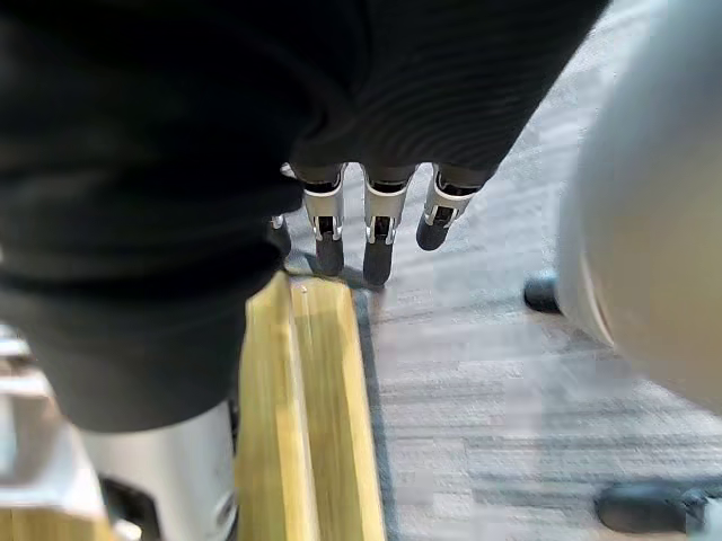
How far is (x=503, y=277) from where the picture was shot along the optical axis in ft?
1.85

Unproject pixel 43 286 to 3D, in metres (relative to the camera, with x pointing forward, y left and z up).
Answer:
(0.043, 0.039, 0.000)

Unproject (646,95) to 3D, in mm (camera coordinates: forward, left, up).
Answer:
(117, -102, 67)

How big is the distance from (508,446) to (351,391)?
0.862 feet

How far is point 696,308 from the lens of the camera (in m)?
0.12

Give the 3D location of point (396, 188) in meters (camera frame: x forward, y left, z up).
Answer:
(0.124, -0.016, 0.036)

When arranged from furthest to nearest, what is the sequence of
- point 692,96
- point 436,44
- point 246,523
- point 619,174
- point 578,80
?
point 578,80, point 246,523, point 619,174, point 692,96, point 436,44

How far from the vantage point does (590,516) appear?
49.2cm

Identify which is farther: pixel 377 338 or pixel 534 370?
pixel 377 338

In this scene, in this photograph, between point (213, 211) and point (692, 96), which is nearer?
point (213, 211)

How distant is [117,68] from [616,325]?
207 mm

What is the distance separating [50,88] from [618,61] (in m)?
0.72

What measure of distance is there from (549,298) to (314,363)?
0.39 meters

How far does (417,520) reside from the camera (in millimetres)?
602

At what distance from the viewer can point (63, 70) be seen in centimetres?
3.2

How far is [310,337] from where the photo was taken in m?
0.58

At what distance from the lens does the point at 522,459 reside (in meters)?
0.54

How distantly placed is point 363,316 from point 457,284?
19.0 centimetres

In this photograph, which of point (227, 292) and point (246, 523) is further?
point (246, 523)

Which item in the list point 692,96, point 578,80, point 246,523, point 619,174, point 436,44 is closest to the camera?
point 436,44

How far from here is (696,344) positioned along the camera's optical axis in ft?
0.43

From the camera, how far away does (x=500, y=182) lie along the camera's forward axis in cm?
57.6

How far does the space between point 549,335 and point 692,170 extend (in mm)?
475
